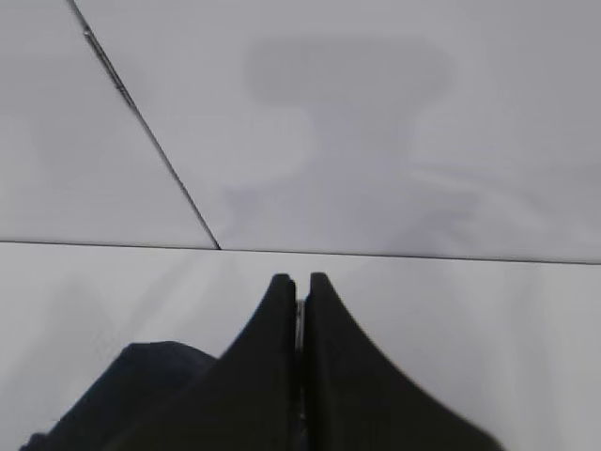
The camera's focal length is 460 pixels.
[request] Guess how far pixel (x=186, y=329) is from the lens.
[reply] Around 0.35 m
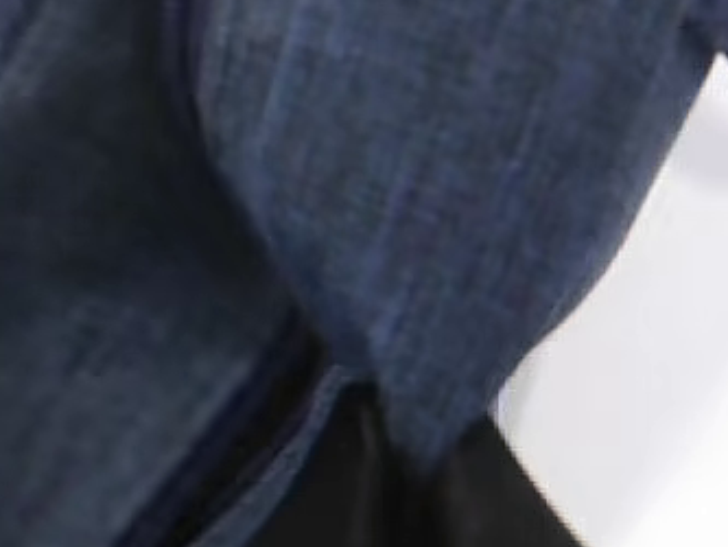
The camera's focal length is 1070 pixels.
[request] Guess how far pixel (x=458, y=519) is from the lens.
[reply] Around 0.09 m
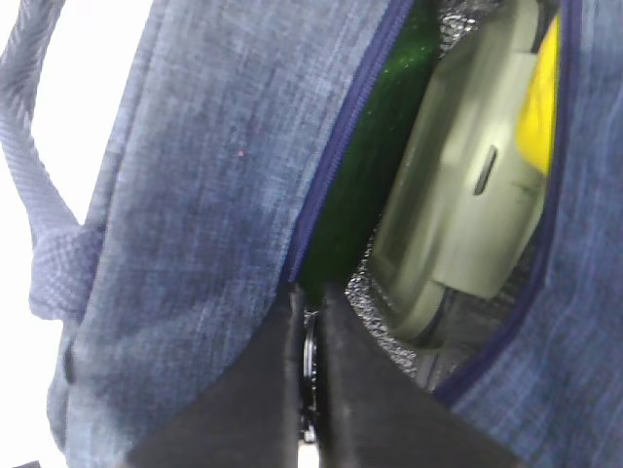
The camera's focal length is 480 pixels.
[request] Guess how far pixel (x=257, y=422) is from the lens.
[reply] Around 0.06 m
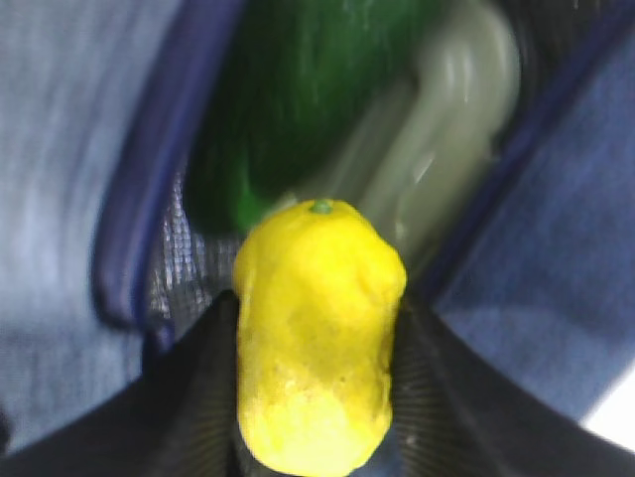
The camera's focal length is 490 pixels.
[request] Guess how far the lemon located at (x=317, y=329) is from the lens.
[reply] Around 0.10 m
